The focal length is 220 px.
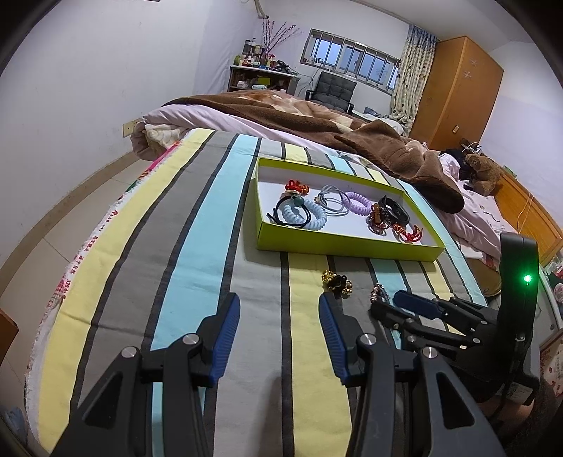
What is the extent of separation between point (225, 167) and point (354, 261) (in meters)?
0.23

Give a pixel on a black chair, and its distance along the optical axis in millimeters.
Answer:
(333, 88), 2001 millimeters

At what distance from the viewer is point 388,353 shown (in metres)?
0.07

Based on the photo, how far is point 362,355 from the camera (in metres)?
0.07

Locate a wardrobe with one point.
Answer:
(457,91)

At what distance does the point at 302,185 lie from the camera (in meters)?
0.33

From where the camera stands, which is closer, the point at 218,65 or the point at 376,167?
the point at 376,167

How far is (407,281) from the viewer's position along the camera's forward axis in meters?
0.23

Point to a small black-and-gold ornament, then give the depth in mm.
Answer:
[337,281], 195 mm

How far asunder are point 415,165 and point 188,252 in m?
0.76

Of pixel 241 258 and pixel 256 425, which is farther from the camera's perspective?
pixel 241 258

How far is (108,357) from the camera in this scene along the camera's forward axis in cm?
10.3

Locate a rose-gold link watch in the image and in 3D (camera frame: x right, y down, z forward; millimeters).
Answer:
[378, 292], at (106, 53, 207)

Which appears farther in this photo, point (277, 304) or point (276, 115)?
point (276, 115)

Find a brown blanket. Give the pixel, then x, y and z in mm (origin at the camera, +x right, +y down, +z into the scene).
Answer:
(398,148), at (460, -360, 679)

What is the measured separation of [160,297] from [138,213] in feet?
0.37

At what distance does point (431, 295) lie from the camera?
8.86 inches

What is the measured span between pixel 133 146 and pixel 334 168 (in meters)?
0.68

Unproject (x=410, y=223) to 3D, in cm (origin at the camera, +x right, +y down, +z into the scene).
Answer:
(23.8, -3.4, 33.5)

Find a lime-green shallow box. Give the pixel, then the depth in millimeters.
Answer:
[347, 247], 223 millimeters

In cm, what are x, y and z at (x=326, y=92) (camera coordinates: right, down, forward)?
(56.9, -175.8, 205.4)

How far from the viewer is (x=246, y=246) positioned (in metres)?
0.21

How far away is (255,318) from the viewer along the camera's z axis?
0.16 meters
